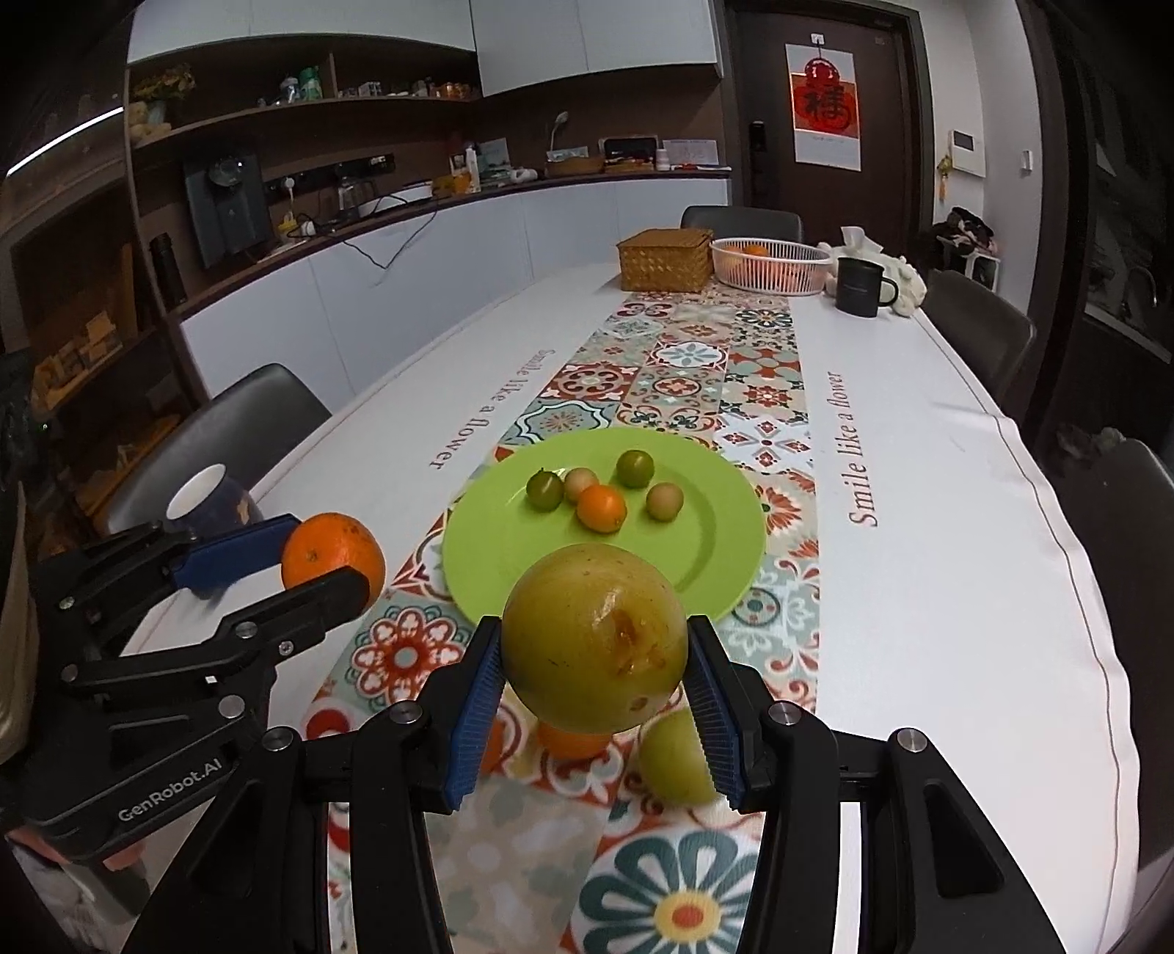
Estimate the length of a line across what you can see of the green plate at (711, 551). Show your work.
Physical size ≈ 21.8 cm
Opposite edges: (447, 524), (764, 523)
Apparent size = √((764 - 447)² + (524 - 523)²) = 317 px
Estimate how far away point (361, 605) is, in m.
0.133
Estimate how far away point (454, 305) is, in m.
1.406
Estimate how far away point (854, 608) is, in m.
0.245
